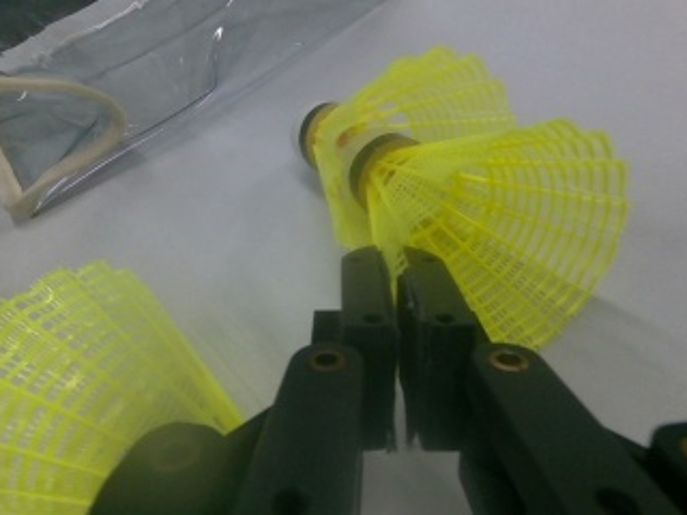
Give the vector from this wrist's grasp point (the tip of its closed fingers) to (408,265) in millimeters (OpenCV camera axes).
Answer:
(4, -5, -16)

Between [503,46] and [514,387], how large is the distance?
196mm

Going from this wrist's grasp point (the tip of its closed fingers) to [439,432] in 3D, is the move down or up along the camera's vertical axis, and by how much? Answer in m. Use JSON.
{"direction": "down", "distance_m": 0.022}

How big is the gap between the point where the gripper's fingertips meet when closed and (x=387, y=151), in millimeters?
34

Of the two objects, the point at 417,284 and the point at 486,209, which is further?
the point at 486,209

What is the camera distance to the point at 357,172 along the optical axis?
0.406 feet

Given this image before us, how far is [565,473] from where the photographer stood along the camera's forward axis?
47 mm

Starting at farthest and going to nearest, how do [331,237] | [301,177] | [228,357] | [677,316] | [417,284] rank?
[301,177] > [331,237] > [228,357] > [677,316] > [417,284]

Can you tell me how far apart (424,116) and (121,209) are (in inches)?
5.52

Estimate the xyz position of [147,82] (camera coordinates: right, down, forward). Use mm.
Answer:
(-118, -105, 280)

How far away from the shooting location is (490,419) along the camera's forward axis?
6.1 cm

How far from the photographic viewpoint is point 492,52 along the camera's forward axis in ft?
0.69

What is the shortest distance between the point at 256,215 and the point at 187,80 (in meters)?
0.13

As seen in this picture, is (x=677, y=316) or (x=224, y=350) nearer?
(x=677, y=316)

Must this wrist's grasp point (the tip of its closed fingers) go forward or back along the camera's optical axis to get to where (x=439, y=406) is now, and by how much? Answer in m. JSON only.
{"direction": "back", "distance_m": 0.037}

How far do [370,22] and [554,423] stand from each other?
0.25 metres

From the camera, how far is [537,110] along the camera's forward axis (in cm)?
18.1

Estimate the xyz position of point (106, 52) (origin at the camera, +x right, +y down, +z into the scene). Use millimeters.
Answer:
(-167, -144, 327)

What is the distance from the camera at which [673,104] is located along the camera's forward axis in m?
0.17

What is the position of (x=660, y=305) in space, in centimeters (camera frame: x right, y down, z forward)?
(8.4, 1.3, 12.2)

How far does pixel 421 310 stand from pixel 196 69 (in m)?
0.25

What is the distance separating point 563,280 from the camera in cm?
12.4

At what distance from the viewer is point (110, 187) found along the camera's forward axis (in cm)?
22.2

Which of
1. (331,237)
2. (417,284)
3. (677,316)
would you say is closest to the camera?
(417,284)

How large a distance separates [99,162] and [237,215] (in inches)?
3.59

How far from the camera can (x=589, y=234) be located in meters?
0.13

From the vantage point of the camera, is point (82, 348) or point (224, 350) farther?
point (224, 350)
